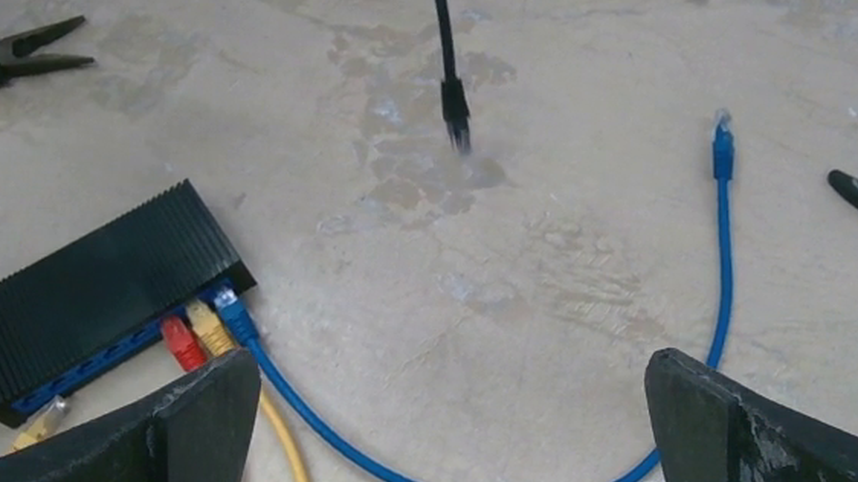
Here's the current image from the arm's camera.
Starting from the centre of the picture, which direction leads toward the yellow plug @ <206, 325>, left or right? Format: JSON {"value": "left"}
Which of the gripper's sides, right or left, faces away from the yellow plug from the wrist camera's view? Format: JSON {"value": "right"}
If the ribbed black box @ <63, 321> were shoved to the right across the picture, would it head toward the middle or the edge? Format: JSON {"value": "the middle"}
